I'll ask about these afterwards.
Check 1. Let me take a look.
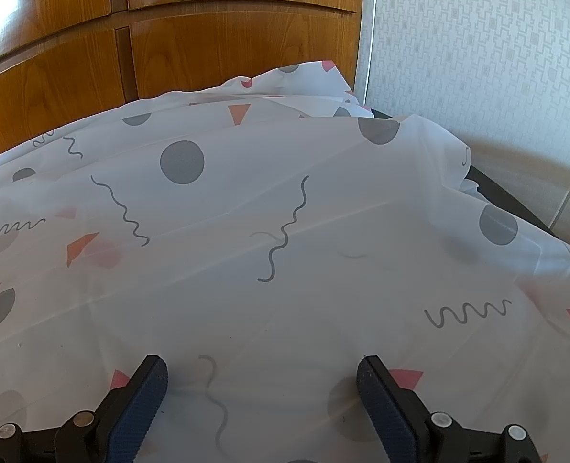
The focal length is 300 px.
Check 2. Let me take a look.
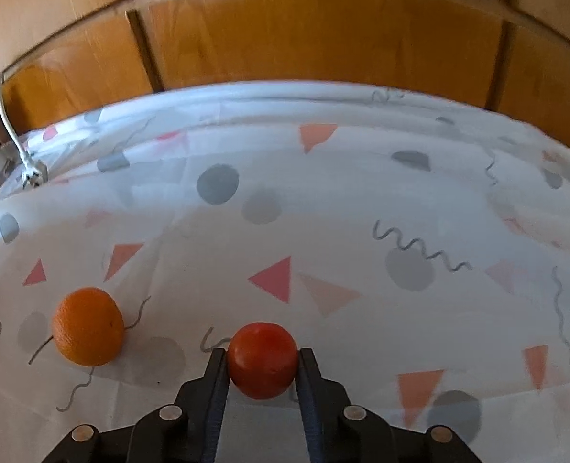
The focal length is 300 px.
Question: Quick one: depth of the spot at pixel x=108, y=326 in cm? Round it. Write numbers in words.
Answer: twelve centimetres

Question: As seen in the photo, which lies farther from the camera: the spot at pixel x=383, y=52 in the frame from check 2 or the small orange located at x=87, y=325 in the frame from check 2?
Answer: the spot at pixel x=383, y=52 in the frame from check 2

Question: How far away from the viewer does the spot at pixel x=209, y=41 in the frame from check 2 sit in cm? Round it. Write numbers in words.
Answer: twenty-six centimetres

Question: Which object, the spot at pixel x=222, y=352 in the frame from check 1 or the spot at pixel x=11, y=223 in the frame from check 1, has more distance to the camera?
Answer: the spot at pixel x=11, y=223 in the frame from check 1

